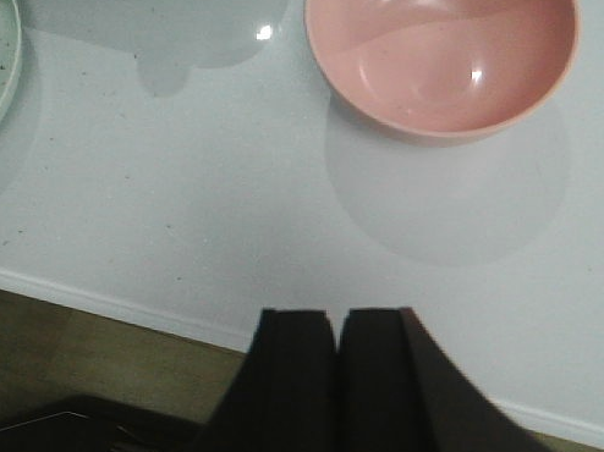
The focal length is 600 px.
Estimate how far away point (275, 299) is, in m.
0.313
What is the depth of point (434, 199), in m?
0.330
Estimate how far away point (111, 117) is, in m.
0.345
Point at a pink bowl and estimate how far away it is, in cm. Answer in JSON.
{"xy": [443, 14], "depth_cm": 35.2}
